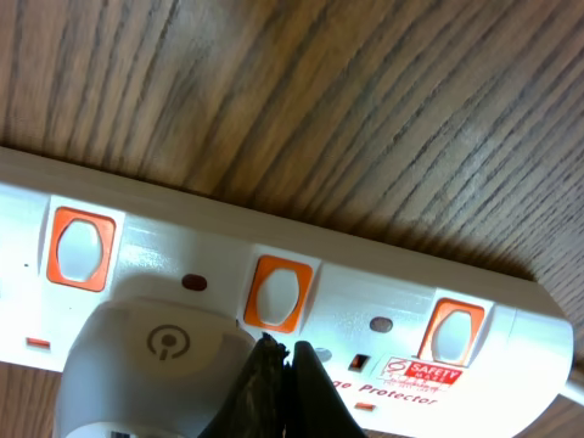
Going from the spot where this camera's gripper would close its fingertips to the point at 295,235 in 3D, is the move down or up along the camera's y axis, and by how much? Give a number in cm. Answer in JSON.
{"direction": "up", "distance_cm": 3.0}

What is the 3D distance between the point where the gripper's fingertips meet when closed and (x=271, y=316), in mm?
20

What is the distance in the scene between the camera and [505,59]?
9.9cm

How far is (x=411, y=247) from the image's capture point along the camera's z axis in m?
0.13

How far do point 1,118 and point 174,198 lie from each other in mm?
52

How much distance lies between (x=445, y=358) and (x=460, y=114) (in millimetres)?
72

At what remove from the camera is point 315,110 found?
4.17 inches

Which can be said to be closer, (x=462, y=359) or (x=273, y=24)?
(x=273, y=24)

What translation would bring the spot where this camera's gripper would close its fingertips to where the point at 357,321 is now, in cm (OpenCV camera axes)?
(1.9, -0.5, 2.0)

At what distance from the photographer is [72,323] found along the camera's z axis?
11.5 cm

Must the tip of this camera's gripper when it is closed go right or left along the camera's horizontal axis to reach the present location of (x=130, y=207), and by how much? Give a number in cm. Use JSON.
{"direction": "left", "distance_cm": 4.2}

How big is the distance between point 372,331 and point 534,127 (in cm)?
7.3

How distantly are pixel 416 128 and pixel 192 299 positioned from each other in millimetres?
78

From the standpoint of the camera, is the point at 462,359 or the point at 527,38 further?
the point at 462,359

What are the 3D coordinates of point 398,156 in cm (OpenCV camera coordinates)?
(3.0, -1.8, 11.3)

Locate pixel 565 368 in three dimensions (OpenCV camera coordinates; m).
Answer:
(0.086, 0.047, 0.123)

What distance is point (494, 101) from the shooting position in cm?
10.4

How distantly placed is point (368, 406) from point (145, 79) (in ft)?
0.41

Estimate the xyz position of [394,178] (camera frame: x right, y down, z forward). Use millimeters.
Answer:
(30, -12, 116)

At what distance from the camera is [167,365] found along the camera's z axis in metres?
0.09

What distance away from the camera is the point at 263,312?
0.11m

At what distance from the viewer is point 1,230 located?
0.10 m

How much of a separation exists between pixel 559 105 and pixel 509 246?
4.6 cm

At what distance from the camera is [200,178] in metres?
0.12

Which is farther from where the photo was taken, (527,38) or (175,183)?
(175,183)
